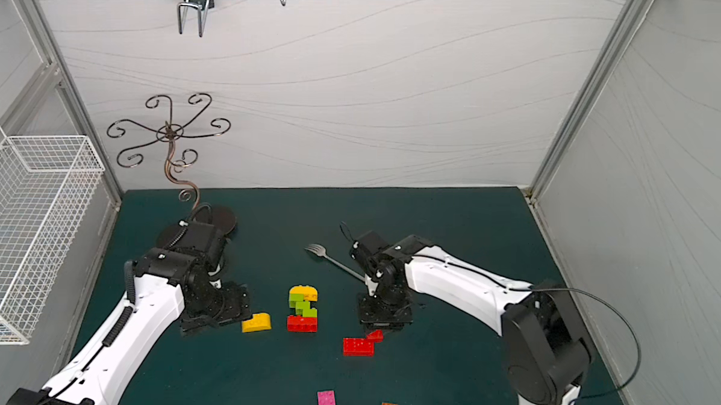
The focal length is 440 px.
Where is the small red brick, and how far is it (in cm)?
(297, 324), 95.9 cm
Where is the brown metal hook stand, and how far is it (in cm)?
(221, 221), 113.9 cm
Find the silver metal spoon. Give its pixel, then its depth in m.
(313, 248), 1.107 m
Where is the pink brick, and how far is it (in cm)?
(327, 400), 85.7 cm
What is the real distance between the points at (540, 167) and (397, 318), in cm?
69.9
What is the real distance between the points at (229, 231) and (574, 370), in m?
0.81
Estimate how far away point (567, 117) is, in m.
1.09
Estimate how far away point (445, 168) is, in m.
1.21
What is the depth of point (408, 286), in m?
0.68
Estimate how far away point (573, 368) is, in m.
0.53
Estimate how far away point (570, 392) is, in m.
0.55
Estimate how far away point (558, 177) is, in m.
1.20
